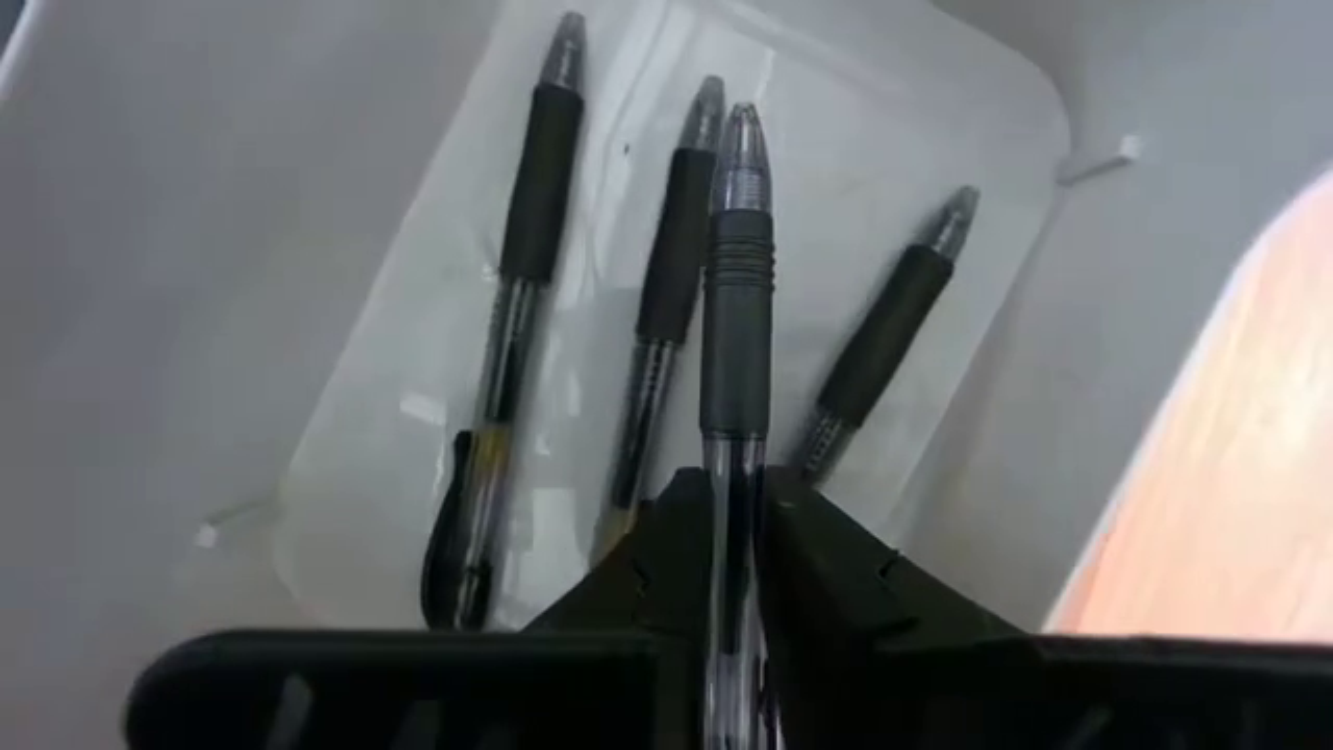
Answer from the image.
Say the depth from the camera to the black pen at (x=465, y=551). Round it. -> Depth: 14 cm.
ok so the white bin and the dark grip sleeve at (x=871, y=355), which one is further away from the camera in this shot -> The dark grip sleeve is further away.
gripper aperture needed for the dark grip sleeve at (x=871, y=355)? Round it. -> Around 1 cm, I'd say.
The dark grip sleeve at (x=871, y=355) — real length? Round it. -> Maybe 4 cm.
